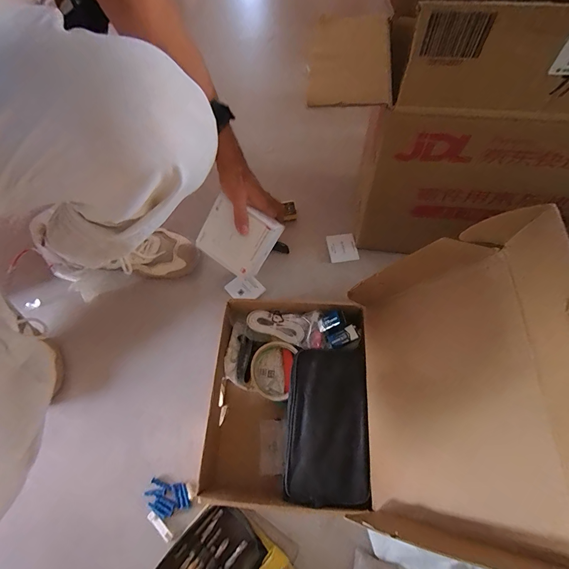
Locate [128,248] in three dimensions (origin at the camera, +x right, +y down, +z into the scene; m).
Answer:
(-0.199, -0.046, 0.413)

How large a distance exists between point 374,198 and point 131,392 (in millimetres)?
536

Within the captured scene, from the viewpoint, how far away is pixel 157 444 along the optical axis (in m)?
0.510

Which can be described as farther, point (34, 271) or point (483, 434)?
point (34, 271)

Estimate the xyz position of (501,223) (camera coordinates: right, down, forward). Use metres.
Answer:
(0.216, -0.060, 0.321)

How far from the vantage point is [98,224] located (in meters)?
0.362

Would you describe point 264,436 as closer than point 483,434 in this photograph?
No

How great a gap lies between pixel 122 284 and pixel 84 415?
0.233 m

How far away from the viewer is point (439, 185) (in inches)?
18.69

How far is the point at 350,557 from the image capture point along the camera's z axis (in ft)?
1.428

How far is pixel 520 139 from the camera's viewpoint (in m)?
0.390

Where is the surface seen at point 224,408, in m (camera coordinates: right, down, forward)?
(-0.097, 0.201, 0.525)

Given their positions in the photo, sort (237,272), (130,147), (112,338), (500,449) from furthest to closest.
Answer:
(112,338), (237,272), (500,449), (130,147)

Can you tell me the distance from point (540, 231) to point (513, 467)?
21.3cm

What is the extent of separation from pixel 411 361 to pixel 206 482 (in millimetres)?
346

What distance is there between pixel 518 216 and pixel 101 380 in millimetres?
654

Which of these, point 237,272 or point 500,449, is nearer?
point 500,449

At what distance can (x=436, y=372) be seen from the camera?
1.255 ft

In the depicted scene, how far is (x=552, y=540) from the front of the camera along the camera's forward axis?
9.91 inches

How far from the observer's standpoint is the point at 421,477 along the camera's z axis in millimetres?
362

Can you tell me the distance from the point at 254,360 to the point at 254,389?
0.047m

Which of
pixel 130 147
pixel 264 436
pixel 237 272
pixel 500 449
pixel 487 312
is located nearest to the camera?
pixel 130 147

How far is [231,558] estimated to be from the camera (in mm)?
436
